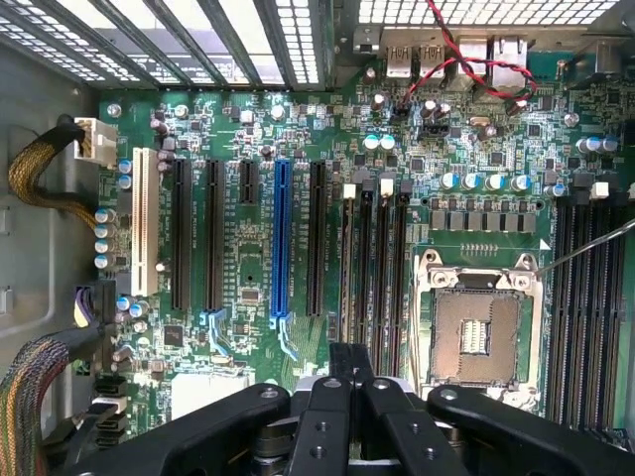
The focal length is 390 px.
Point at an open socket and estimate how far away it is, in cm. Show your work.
Location: (480, 333)
Edges: (474, 384), (479, 267)
Size in the image = sqrt((479 - 474)^2 + (384 - 267)^2) = 117 px
Actual size: about 7.0 cm
Distance from the camera = focal length * actual size / size in the image = 390 * 7.0 / 117 = 23.3 cm
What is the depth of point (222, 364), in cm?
24.0
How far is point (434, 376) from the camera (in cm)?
23.2
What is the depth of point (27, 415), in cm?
16.2
